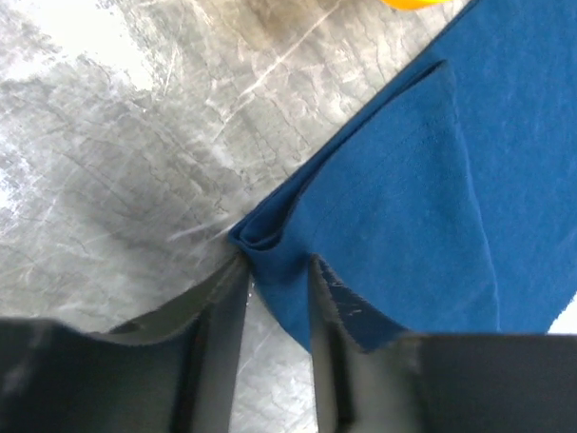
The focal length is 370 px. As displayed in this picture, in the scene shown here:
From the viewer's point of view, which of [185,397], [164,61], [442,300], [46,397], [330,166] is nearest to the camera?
[46,397]

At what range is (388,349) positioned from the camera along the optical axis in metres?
0.03

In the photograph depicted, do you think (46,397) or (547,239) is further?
(547,239)

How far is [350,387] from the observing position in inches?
2.00

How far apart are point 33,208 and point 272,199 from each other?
0.264 feet

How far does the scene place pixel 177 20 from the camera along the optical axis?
0.12 m

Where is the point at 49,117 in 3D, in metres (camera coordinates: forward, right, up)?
(0.110, -0.071, 0.029)

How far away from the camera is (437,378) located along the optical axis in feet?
0.10

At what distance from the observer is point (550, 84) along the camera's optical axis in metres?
0.22

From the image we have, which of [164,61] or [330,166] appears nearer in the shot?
[164,61]

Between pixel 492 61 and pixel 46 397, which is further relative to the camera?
pixel 492 61

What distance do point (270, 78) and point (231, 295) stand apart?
81 mm

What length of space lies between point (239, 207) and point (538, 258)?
0.770 ft

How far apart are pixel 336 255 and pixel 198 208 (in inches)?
2.66

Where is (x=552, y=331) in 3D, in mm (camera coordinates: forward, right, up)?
(308, 223, -97)

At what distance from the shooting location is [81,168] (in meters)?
0.12

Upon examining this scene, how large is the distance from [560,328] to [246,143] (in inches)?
12.92

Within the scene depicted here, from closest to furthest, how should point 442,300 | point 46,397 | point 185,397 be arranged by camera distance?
1. point 46,397
2. point 185,397
3. point 442,300

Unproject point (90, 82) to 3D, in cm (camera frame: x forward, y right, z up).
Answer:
(11.2, -6.0, 4.1)

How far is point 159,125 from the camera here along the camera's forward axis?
124mm

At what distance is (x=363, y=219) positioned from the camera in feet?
0.56

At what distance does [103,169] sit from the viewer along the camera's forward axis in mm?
120

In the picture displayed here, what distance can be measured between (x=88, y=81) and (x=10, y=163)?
0.03 meters
